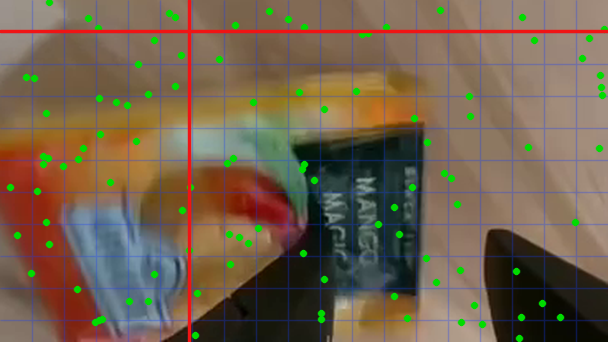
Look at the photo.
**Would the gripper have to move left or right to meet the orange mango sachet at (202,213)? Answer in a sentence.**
The orange mango sachet at (202,213) lies to the gripper's left.

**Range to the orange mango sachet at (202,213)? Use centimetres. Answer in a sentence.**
The distance from the camera to the orange mango sachet at (202,213) is 10.2 centimeters.

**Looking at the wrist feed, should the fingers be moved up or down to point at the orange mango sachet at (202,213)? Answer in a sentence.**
For the jaws to point directly at the orange mango sachet at (202,213), the camera frame direction is up.

